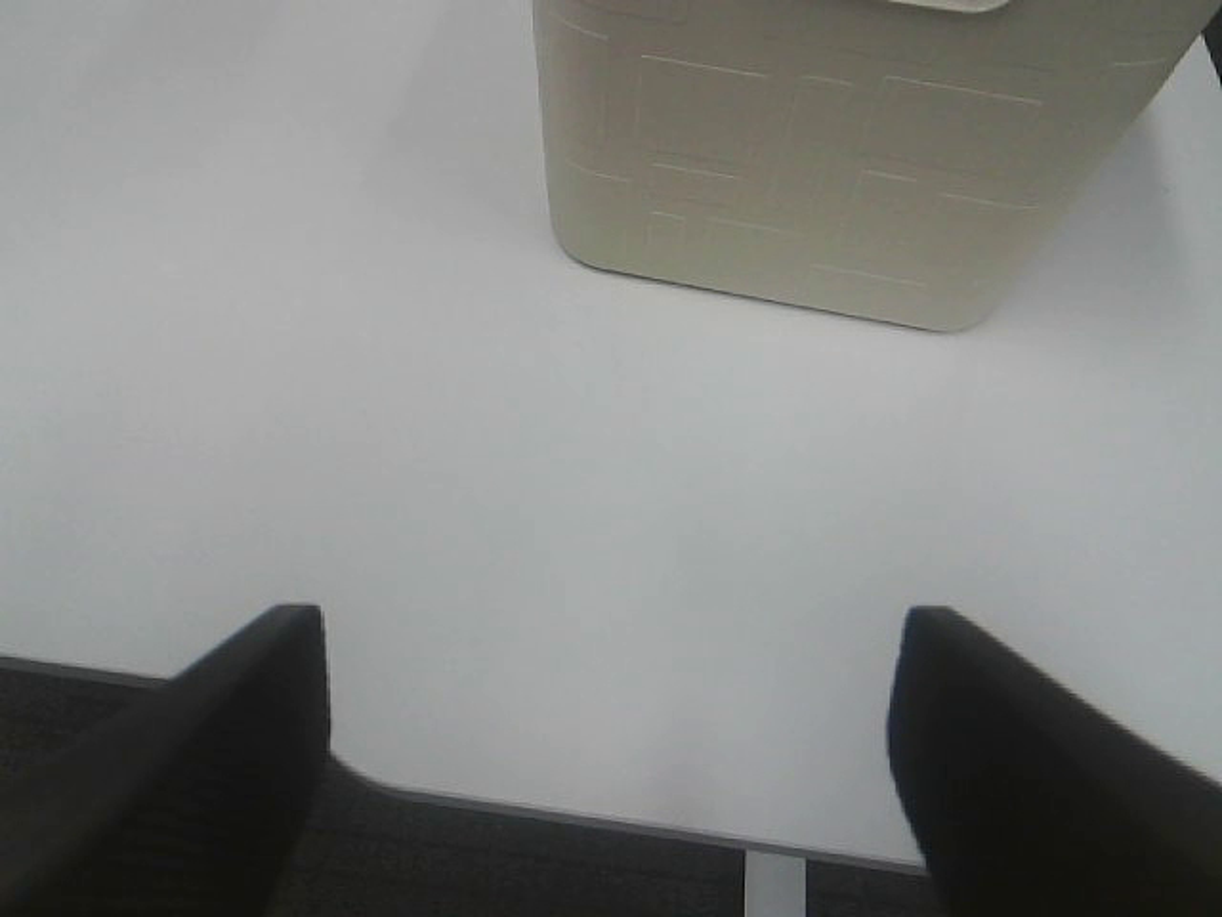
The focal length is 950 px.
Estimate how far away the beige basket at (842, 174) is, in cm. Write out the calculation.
Real size ~ 22.8 cm
Edge pixels: (545, 166), (1096, 166)
Apparent size = 1096 - 545 = 551 px
Depth = focal length * real size / apparent size = 950 * 22.8 / 551 = 39.3 cm
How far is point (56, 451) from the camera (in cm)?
40.7
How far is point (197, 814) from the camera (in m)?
0.080
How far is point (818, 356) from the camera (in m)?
0.468
